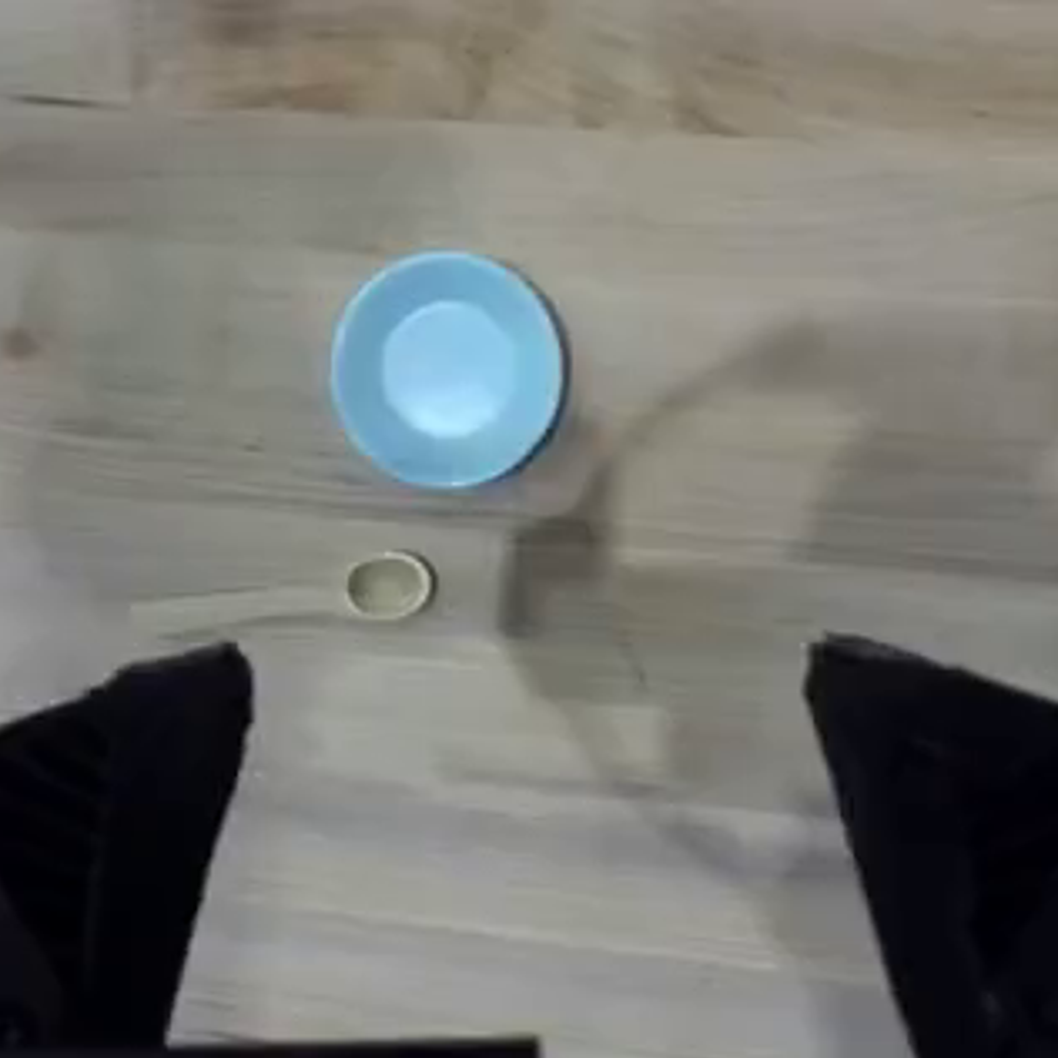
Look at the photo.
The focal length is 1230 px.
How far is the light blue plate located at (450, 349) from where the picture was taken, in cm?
Approx. 41.5cm.
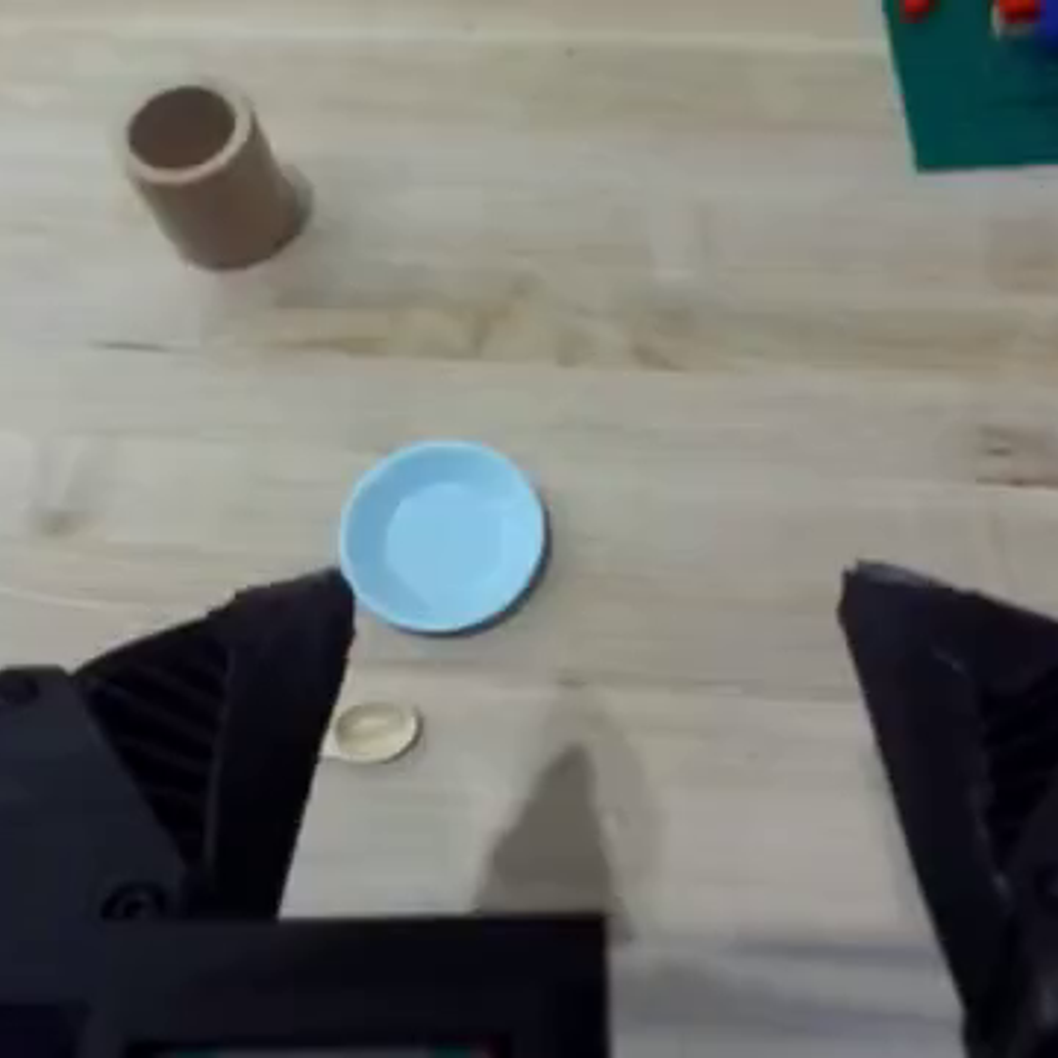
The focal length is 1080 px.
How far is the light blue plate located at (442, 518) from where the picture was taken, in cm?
Approx. 41.9cm.
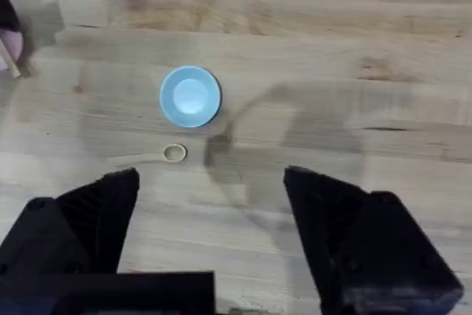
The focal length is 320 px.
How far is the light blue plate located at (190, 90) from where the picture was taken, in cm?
Approx. 41.5cm.
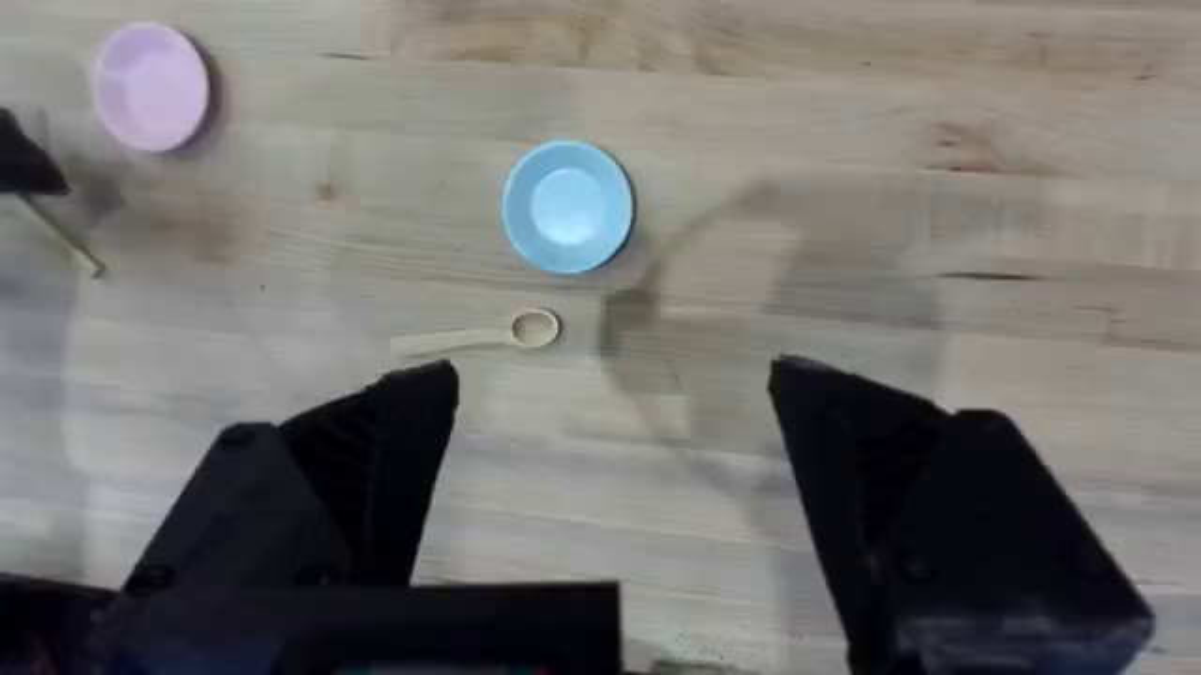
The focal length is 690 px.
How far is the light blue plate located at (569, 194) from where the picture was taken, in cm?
Approx. 41.5cm.
